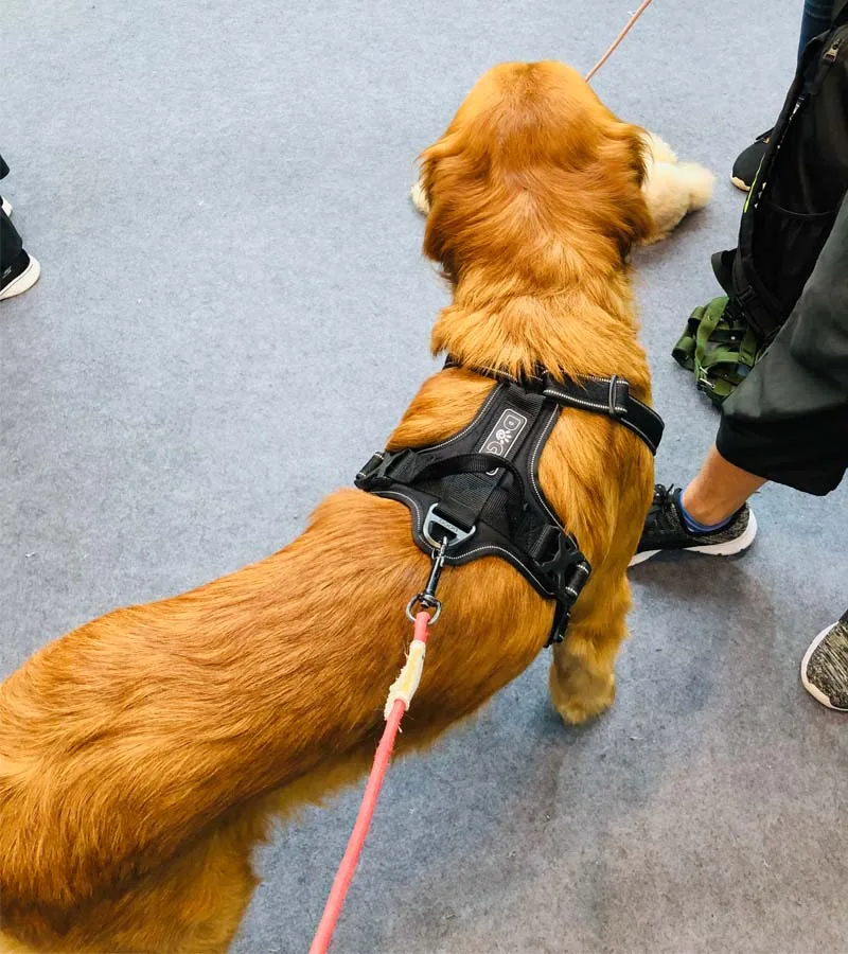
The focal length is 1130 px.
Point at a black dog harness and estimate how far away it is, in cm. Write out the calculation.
Position in the image: (504, 481)
Edge pixels: (419, 545), (629, 392)
Apparent span = √((629 − 419)² + (545 − 392)²) = 260 px
Physical span ≈ 28.7 cm
Depth = focal length × physical span / apparent span = 1130 × 28.7 / 260 = 124.7 cm
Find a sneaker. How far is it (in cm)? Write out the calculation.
Position in the image: (684, 539)
Edge pixels: (645, 527), (756, 534)
Apparent span = √((756 − 645)² + (534 − 527)²) = 111 px
Physical span ≈ 17.8 cm
Depth = focal length × physical span / apparent span = 1130 × 17.8 / 111 = 181.2 cm
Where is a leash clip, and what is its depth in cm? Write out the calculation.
Position in the image: (430, 586)
Edge pixels: (413, 621), (434, 505)
Apparent span = √((434 − 413)² + (621 − 505)²) = 118 px
Physical span ≈ 12.1 cm
Depth = focal length × physical span / apparent span = 1130 × 12.1 / 118 = 115.9 cm
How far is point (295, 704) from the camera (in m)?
1.139
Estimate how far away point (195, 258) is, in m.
2.309
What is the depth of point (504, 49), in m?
2.662
